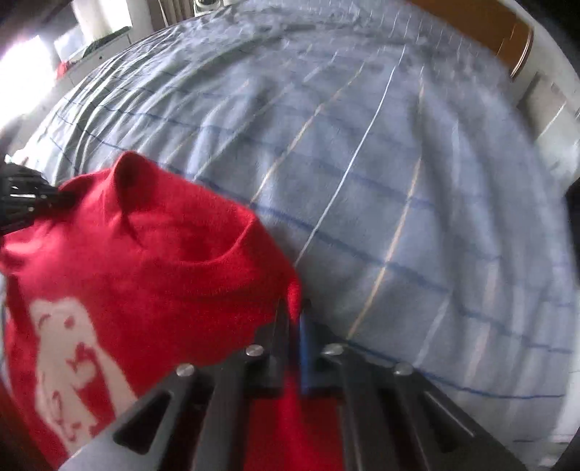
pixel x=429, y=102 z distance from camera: 19.7 centimetres
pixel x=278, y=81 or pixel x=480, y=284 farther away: pixel x=278, y=81
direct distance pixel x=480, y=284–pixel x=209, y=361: 17.5 centimetres
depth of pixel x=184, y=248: 11.2 centimetres
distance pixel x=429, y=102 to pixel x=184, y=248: 31.1 centimetres
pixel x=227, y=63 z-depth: 23.2 centimetres
